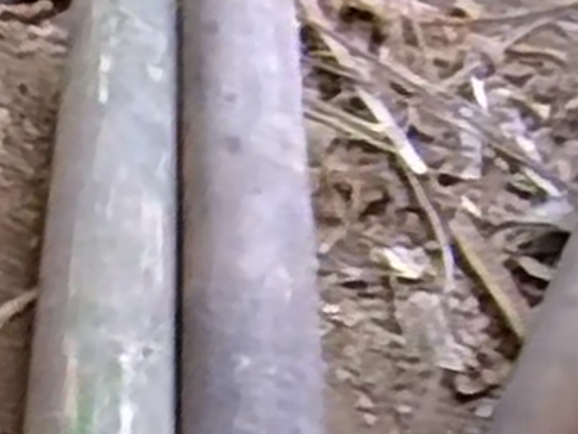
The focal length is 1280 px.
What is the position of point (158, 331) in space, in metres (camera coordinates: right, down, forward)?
(-0.052, 0.046, 0.509)

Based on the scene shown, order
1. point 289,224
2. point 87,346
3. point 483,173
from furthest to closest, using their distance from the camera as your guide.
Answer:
point 483,173
point 289,224
point 87,346

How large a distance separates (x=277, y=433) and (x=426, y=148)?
20.2cm

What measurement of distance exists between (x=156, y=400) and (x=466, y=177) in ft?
0.67

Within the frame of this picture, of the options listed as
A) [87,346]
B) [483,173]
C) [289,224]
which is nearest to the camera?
[87,346]

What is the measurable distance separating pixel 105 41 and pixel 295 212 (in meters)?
0.13

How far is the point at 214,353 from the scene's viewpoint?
0.50m

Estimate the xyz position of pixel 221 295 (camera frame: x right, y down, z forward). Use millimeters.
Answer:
(-27, 32, 513)

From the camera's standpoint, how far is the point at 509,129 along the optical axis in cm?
63.1

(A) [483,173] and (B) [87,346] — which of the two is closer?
(B) [87,346]

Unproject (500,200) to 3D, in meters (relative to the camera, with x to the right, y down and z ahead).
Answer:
(0.098, -0.007, 0.608)

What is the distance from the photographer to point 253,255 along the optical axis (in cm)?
52.9

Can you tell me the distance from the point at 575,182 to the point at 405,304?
0.346ft

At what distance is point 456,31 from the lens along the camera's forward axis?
2.209 ft

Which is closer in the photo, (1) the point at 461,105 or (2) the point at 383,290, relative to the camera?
(2) the point at 383,290

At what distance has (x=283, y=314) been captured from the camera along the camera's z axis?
511 mm

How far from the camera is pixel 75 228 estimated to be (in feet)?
1.75

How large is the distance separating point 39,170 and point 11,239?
4.4 centimetres

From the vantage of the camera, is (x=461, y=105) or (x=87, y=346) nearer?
(x=87, y=346)

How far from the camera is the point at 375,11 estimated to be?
0.68m

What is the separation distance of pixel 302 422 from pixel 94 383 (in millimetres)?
80

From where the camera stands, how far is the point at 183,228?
0.54m

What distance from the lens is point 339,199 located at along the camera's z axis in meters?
0.62
